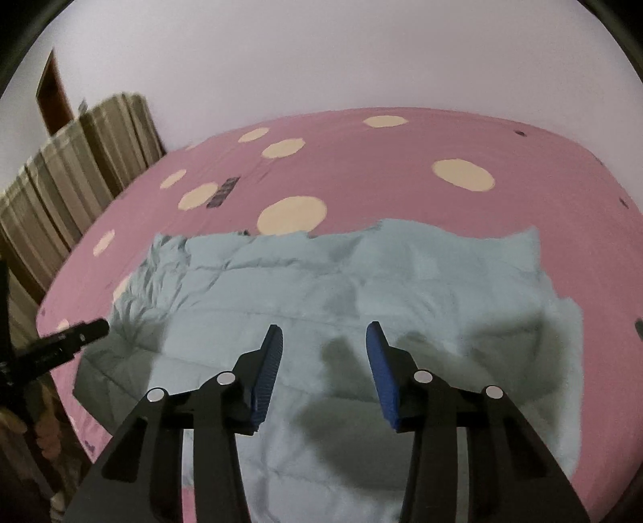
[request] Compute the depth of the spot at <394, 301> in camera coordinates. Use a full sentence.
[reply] The estimated depth of the spot at <394, 301> from the camera is 17.0 cm.
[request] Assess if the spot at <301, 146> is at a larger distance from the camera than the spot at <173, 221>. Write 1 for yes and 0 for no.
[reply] 1
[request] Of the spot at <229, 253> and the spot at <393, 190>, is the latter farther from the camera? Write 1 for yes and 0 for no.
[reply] 1
